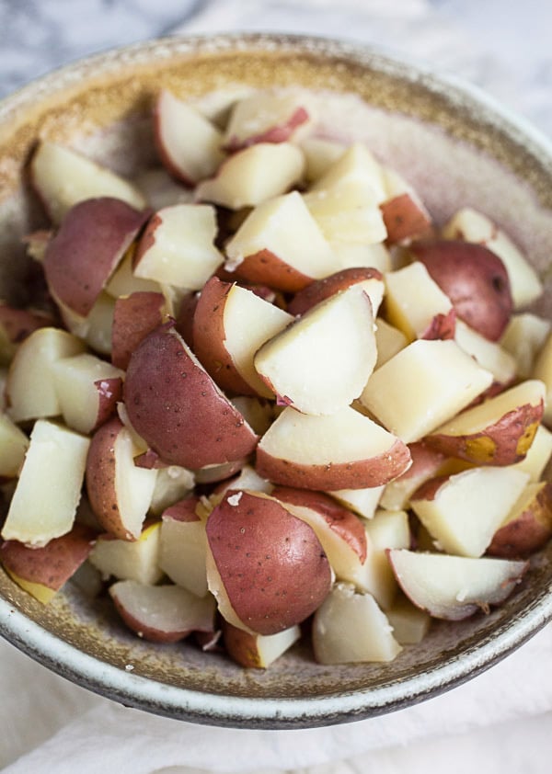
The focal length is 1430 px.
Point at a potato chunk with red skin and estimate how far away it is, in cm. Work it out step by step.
Pixel: (266, 563)
Endpoints: (229, 491), (299, 621)
Apparent size = √((299 − 229)² + (621 − 491)²) = 148 px
Physical size ≈ 3.8 cm
Distance from the camera = focal length × physical size / apparent size = 1430 × 3.8 / 148 = 36.7 cm
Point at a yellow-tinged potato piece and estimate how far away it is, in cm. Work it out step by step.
Pixel: (426, 388)
Endpoints: (370, 411), (477, 365)
Apparent size = √((477 − 370)² + (411 − 365)²) = 116 px
Physical size ≈ 3.2 cm
Distance from the camera = focal length × physical size / apparent size = 1430 × 3.2 / 116 = 39.4 cm
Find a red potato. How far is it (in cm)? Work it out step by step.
Pixel: (329, 451)
Endpoints: (258, 449), (408, 455)
Apparent size = √((408 − 258)² + (455 − 449)²) = 150 px
Physical size ≈ 4.0 cm
Distance from the camera = focal length × physical size / apparent size = 1430 × 4.0 / 150 = 38.1 cm
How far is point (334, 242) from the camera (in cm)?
42.0
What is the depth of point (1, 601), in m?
0.37
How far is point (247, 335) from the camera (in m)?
0.38
